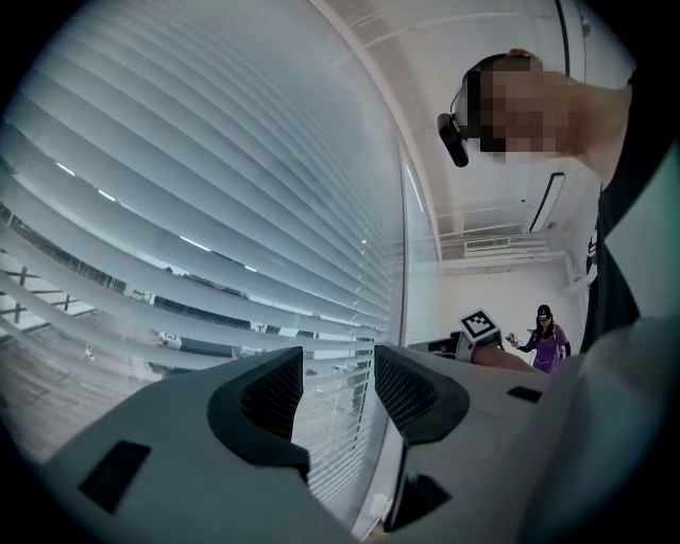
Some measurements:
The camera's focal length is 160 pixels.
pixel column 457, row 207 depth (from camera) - 2.097 m.
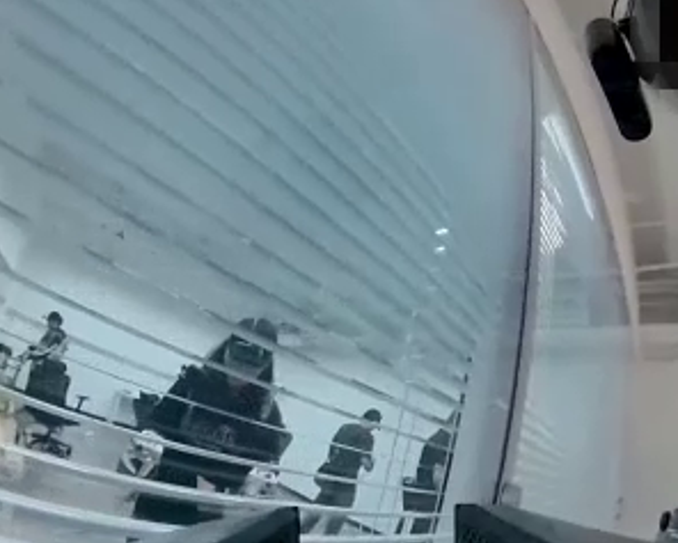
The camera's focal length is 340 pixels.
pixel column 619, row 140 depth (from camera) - 1.750 m.
